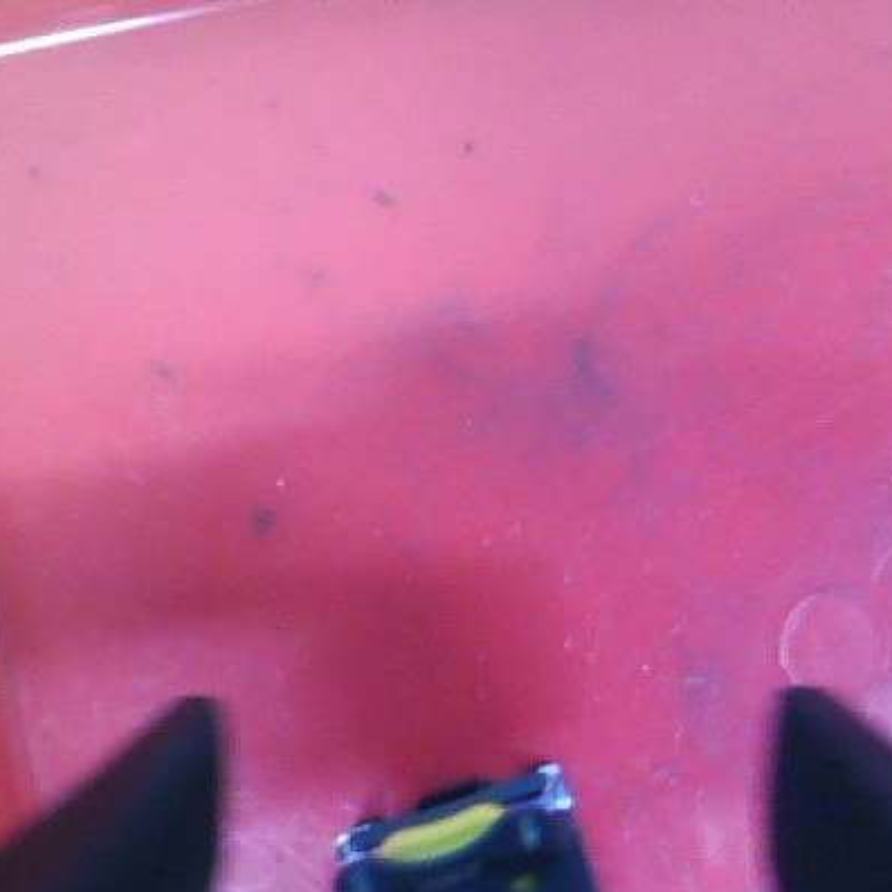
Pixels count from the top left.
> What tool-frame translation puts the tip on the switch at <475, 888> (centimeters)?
left 0.4 / down 3.3 / forward 1.9
